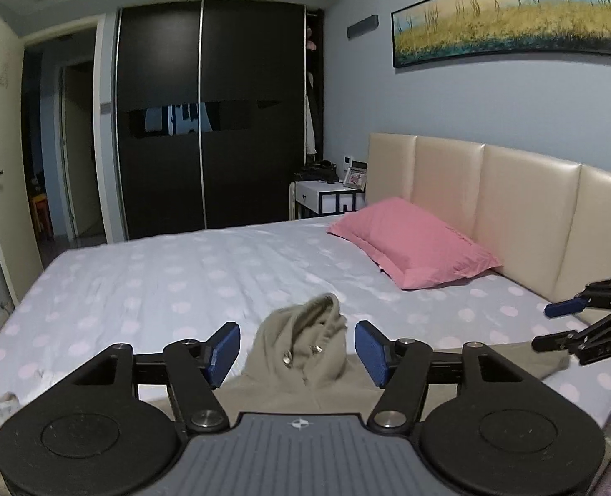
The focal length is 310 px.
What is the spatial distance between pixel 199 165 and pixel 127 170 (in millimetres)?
591

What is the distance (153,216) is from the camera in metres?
2.302

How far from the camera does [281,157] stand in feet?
8.284

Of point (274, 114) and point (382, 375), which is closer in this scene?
point (382, 375)

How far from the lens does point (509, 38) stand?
853 millimetres

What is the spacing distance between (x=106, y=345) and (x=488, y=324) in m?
1.113

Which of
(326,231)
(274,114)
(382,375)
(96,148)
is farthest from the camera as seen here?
(274,114)

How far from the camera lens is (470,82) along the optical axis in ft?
3.854

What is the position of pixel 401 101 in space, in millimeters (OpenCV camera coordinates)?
(579, -885, 1667)

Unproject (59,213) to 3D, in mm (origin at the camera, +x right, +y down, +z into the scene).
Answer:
(-2833, -410, 2740)

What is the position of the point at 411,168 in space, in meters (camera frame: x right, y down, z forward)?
(0.566, -0.426, 1.569)

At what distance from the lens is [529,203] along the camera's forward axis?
95.4cm

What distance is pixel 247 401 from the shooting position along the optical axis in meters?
0.538

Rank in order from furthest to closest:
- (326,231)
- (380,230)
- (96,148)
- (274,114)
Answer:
(274,114) → (96,148) → (326,231) → (380,230)

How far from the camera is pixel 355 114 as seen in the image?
7.026ft

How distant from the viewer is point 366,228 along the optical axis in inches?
54.88

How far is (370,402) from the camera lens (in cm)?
55.4

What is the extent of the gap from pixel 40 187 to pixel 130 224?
1.980 m

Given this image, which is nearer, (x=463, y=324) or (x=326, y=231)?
(x=463, y=324)

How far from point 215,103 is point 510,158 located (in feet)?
6.836

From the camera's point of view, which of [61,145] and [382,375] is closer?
[382,375]

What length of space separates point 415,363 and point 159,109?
2546mm

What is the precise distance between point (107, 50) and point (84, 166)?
1.906m
